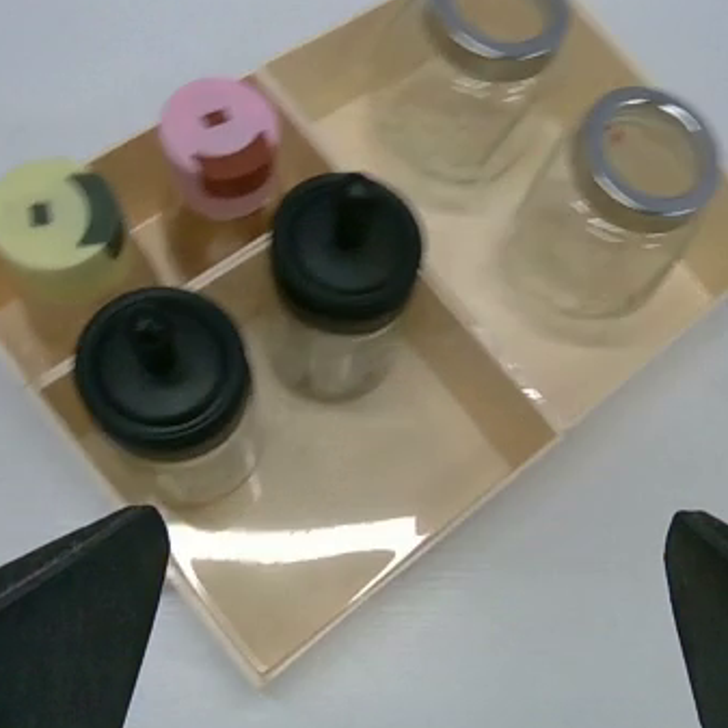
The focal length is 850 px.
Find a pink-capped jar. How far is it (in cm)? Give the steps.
Location: (221, 139)
Opposite edges: (219, 78), (219, 219)
Apparent size = 219 - 78 = 141 px
Actual size ≈ 5.5 cm
Depth = focal length · actual size / apparent size = 850 · 5.5 / 141 = 33.2 cm
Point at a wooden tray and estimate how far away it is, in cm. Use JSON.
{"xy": [316, 526], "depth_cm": 40.4}
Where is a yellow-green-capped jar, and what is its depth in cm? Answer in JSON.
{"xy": [55, 219], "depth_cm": 30.9}
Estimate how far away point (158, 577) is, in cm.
14.7
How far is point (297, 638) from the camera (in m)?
0.387
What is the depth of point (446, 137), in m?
0.443
